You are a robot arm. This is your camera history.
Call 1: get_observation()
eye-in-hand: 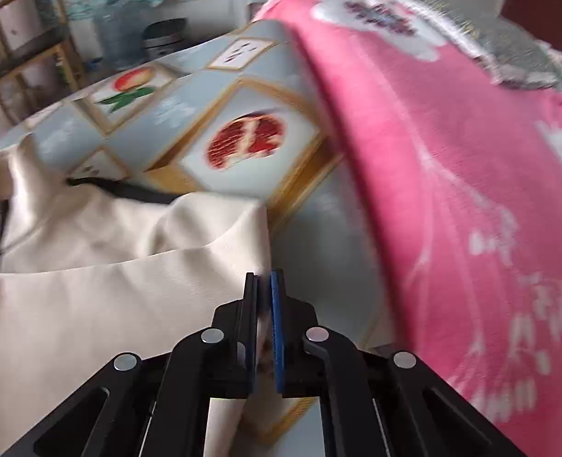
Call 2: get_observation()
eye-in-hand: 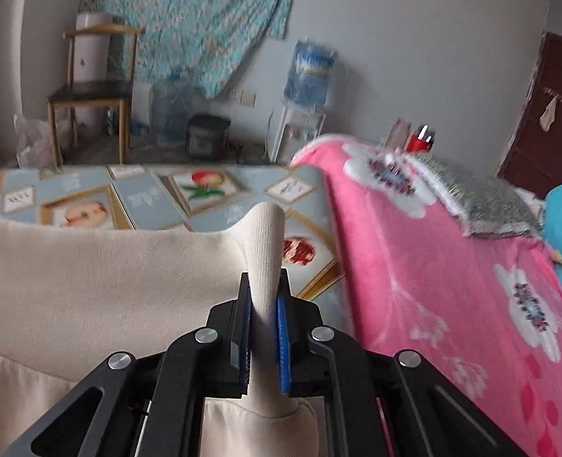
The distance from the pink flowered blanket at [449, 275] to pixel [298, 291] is 248 mm.
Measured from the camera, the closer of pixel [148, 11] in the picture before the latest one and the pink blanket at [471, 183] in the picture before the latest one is the pink blanket at [471, 183] in the picture before the latest one.
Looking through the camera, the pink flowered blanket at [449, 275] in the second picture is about 373 mm away.
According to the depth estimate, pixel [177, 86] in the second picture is 1409 mm from the camera.
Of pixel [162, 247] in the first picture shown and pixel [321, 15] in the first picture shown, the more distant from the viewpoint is pixel [321, 15] in the first picture shown.
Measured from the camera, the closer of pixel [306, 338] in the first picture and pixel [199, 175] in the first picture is pixel [306, 338] in the first picture.
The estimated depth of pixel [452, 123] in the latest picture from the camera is 1864 mm.
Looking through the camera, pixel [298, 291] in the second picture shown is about 304 mm away.
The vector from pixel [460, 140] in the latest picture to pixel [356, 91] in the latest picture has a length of 1074 mm.
